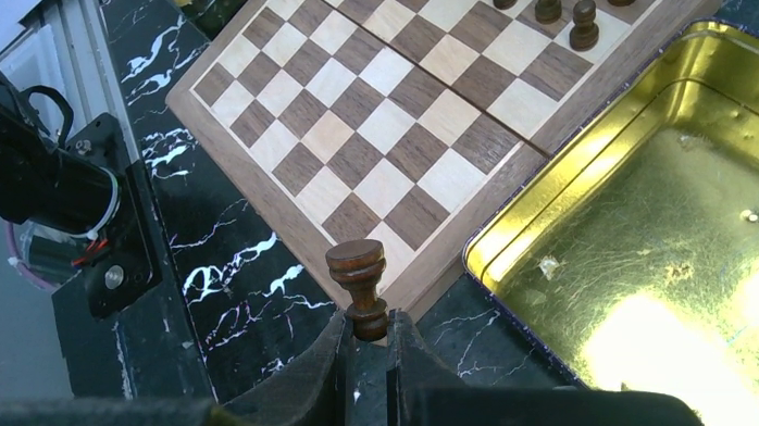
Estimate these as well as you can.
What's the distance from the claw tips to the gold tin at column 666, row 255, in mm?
Approximately 179 mm.
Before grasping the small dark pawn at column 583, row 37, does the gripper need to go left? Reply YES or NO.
NO.
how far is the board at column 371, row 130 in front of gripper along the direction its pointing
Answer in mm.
Approximately 182 mm.
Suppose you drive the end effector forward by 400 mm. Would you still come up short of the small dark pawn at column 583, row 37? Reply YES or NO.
NO.
